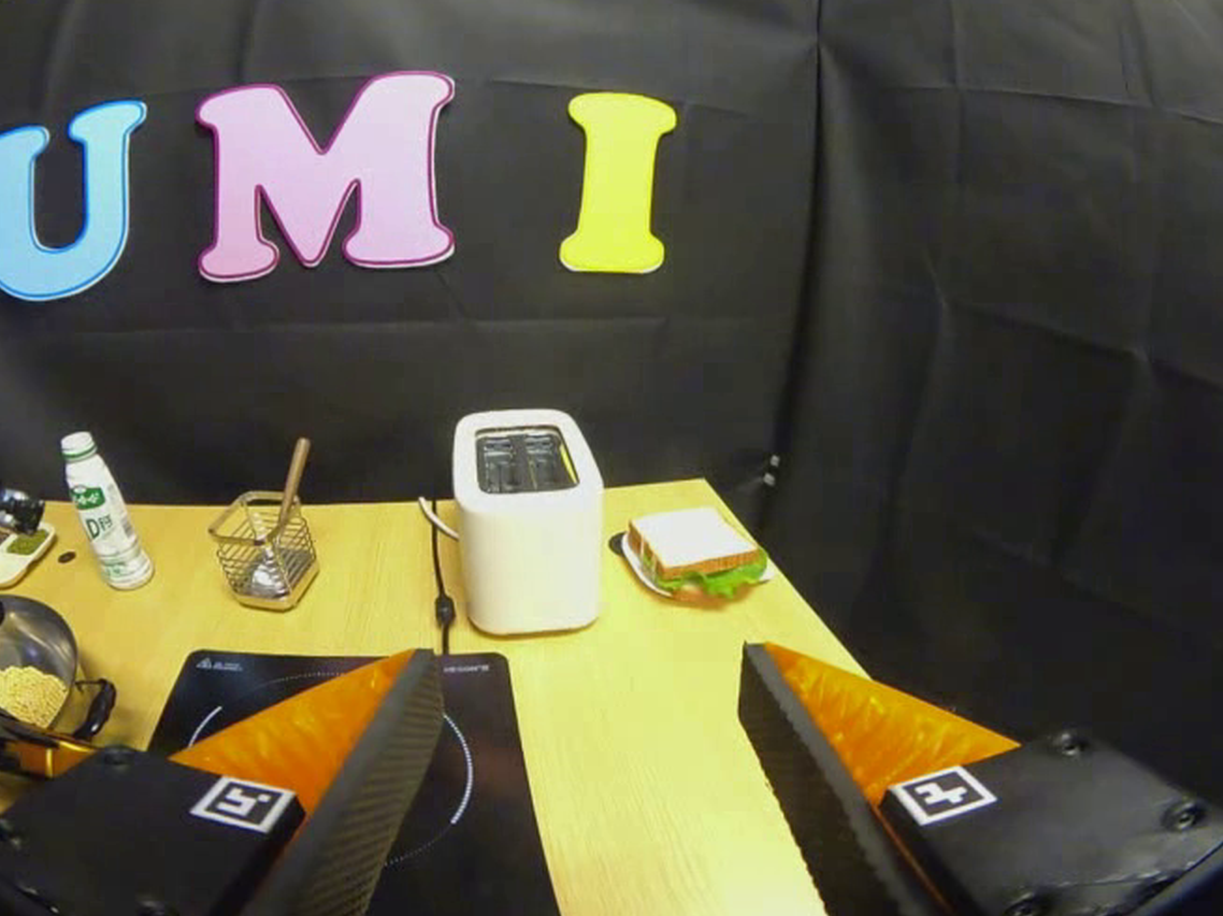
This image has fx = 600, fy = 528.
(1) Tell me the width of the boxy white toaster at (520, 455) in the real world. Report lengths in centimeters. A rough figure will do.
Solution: 12 centimeters
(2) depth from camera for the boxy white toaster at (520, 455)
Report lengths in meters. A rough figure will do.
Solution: 0.58 meters
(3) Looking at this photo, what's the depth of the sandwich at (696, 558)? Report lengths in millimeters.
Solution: 563 millimeters
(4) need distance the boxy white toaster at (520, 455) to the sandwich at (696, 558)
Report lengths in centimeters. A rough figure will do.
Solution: 21 centimeters
